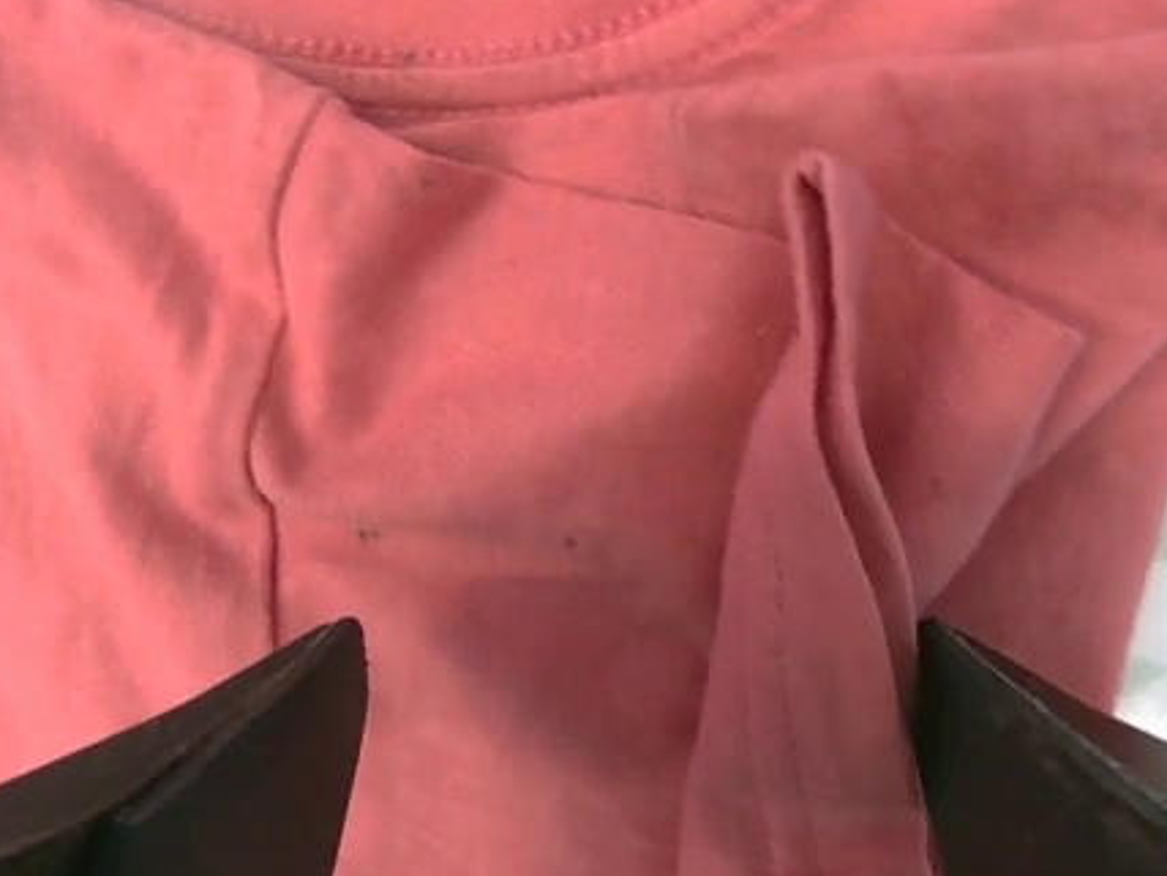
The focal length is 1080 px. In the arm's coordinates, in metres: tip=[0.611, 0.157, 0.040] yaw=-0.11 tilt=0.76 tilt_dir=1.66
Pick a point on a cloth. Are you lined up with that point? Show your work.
Cloth: pixel (642, 296)
Going straight down, the gripper lands at: (646, 624)
Offset right in the image ≈ 0.000 m
Offset up in the image ≈ 0.046 m
Image right, in the arm's axes = (cos(yaw), sin(yaw)) = (cos(-0.11), sin(-0.11)) = (0.994, -0.110)
Image up, in the arm's axes = (-sin(yaw), cos(yaw)) = (0.110, 0.994)
Move = offset right × image right + offset up × image up = 0.000 × (0.994, -0.110) + 0.046 × (0.110, 0.994) = (0.005, 0.046) m
Goal = tip + move = (0.611, 0.157) + (0.005, 0.046) = (0.616, 0.203) m
Distance to move = √(0.005² + 0.046²) = 0.046 m
Lined up (within 0.02 m)? 0.046 ≥ 0.02, so no
